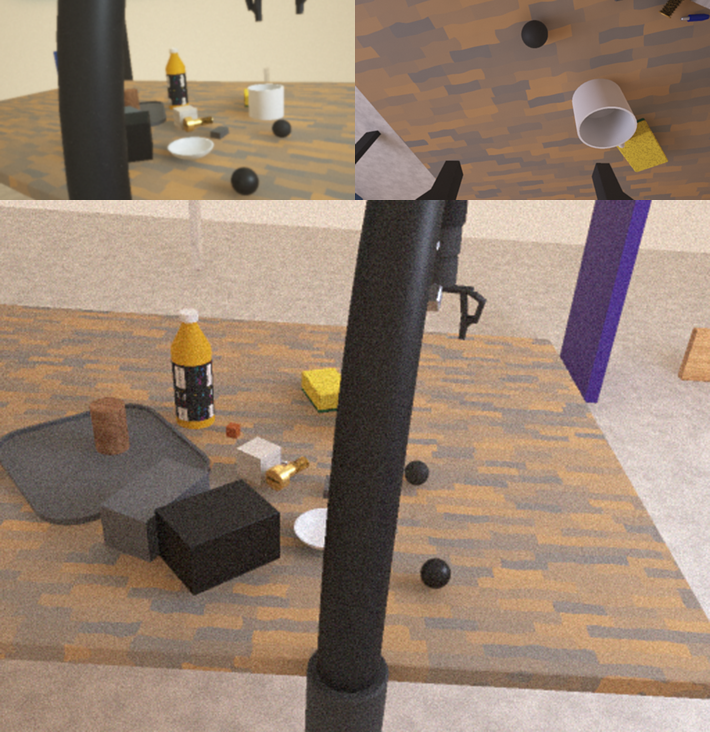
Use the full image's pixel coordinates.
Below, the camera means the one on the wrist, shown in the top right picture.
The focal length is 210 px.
**Question:** Which side of the fingers is the mug at (603, 121) on, and how far over?
**Answer:** Right 5.5 inches

**Question:** Along the direction of approach, how far does the ball at (534, 33) lie ahead of the tips?
**Answer:** Roughly 8.4 inches

**Question:** Straight-line distance, gripper fingertips to the sponge at (642, 148)?
**Answer:** Roughly 14.6 inches

